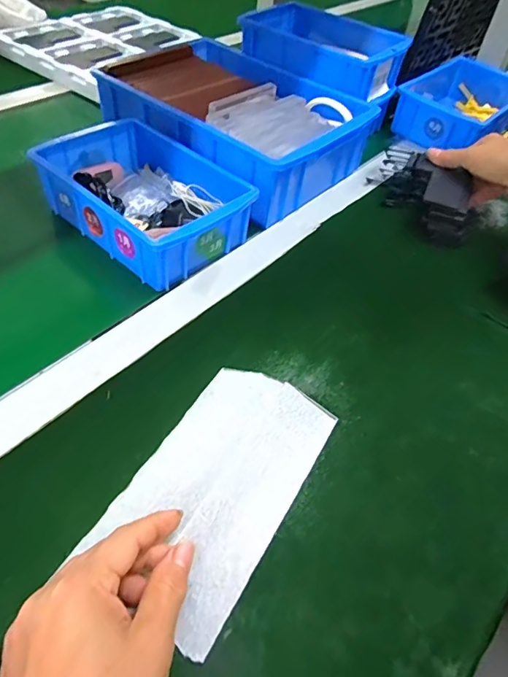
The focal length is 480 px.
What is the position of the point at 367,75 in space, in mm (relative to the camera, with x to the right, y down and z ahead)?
(140, -324, 585)

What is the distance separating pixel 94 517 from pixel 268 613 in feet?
0.40

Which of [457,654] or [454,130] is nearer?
[457,654]

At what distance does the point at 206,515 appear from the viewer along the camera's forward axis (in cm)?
30.7

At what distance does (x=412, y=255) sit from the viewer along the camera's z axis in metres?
0.52

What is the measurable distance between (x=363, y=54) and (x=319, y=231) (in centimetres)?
33.5

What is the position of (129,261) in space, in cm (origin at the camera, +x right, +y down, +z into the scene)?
(-11.7, -7.2, 44.6)

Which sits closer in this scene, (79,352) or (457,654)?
(457,654)

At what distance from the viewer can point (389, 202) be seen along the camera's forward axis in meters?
0.58

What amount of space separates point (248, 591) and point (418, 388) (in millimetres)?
209

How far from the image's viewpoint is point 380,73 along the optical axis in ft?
2.04

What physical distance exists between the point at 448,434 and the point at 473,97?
2.214ft

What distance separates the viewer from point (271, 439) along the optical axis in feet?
1.14

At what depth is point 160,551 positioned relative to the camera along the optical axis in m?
0.27

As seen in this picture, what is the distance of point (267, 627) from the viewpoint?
0.27 m

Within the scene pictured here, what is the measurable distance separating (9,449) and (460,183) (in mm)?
531

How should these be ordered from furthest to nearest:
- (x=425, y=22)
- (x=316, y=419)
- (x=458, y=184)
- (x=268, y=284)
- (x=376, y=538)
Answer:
1. (x=425, y=22)
2. (x=458, y=184)
3. (x=268, y=284)
4. (x=316, y=419)
5. (x=376, y=538)

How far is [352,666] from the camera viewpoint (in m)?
0.26

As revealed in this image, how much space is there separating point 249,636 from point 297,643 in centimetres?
2.7

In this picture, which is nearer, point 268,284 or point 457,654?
point 457,654

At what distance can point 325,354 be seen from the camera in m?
0.41

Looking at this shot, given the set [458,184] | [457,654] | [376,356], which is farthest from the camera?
[458,184]

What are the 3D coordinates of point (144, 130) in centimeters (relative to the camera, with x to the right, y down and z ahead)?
(-12.1, -23.1, 52.7)
